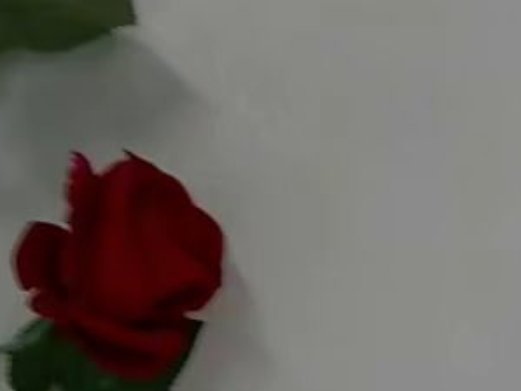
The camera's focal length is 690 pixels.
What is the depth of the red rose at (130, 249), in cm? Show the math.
Real span ≈ 7.8 cm
Edge pixels: (72, 340), (175, 180)
Span in pixels = √((175 − 72)² + (340 − 180)²) = 190 px
Depth = focal length × real span ÷ span in pixels = 690 × 7.8 ÷ 190 = 28.3 cm
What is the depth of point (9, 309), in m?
0.353
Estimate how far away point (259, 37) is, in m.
0.340
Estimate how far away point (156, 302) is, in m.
0.271
